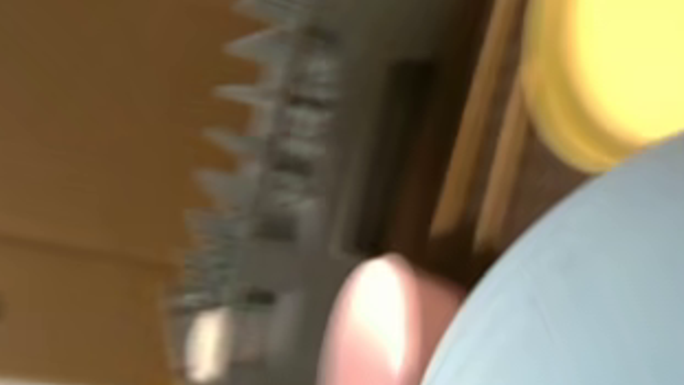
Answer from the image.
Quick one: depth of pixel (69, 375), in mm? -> 1015 mm.
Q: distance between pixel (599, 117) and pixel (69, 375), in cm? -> 91.4 cm.
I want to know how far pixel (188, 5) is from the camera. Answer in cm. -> 101.4 cm.
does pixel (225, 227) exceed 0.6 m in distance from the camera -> Yes.
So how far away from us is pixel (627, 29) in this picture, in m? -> 0.303 m.
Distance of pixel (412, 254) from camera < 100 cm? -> Yes.
